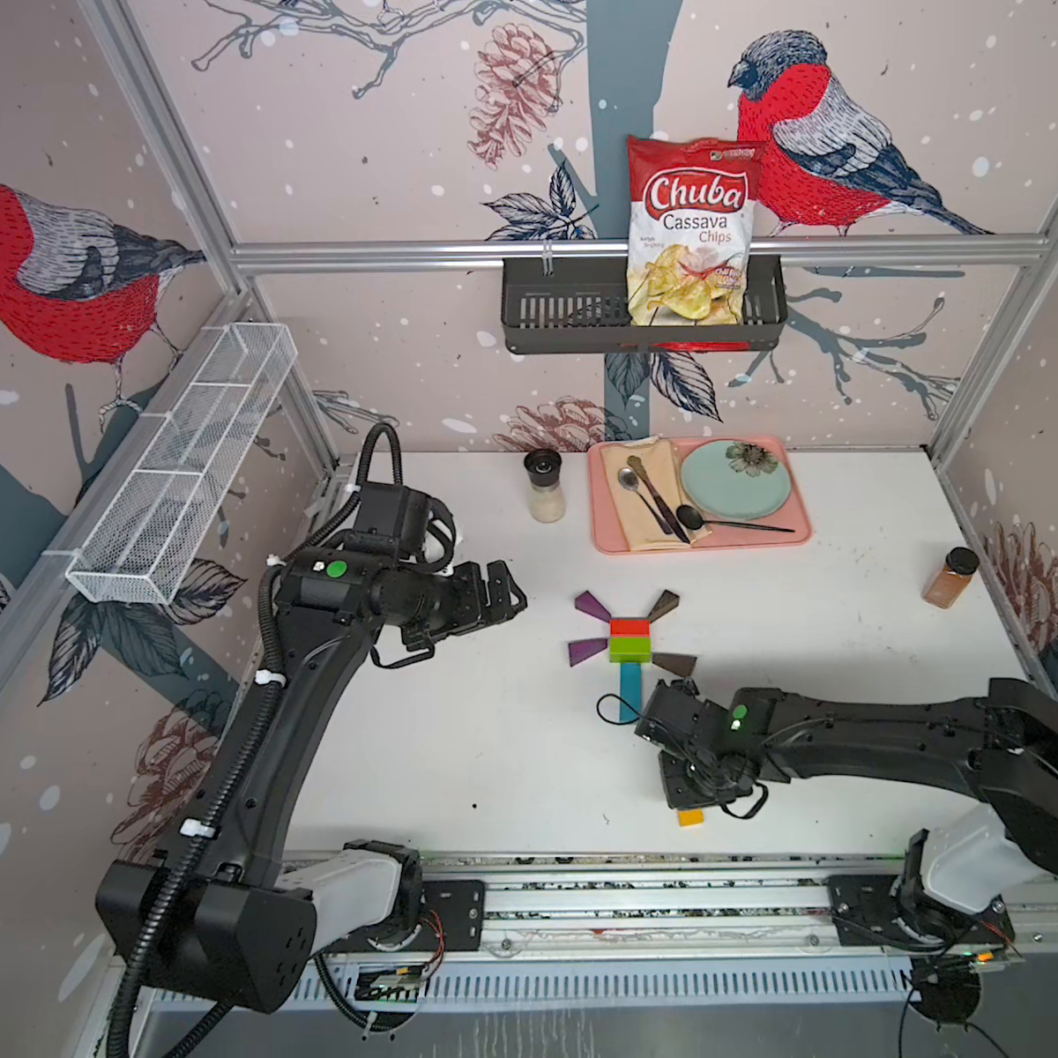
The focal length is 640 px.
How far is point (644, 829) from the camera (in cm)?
81.9
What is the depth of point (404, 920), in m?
0.668
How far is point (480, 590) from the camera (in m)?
0.665
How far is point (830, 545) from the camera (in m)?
1.094
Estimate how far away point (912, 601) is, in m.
1.025
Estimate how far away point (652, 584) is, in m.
1.041
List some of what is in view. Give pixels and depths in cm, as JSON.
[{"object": "red rectangular block", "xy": [618, 628], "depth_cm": 96.6}, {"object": "glass salt grinder black cap", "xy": [547, 505], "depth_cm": 110.6}, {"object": "black long spoon", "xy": [689, 516], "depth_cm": 110.8}, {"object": "pink plastic tray", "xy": [668, 495], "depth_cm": 115.3}, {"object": "iridescent butter knife", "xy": [679, 531], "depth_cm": 110.6}, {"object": "brown spice bottle black cap", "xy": [944, 590], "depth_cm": 97.6}]
